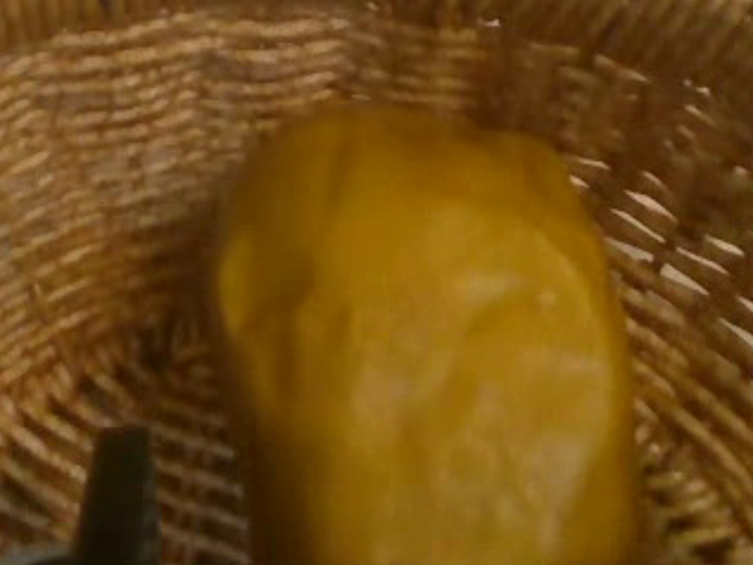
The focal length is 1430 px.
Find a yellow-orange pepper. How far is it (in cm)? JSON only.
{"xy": [435, 376], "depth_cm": 18.9}
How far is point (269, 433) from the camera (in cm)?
19.4
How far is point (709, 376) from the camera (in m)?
0.23
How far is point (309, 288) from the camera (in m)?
0.20
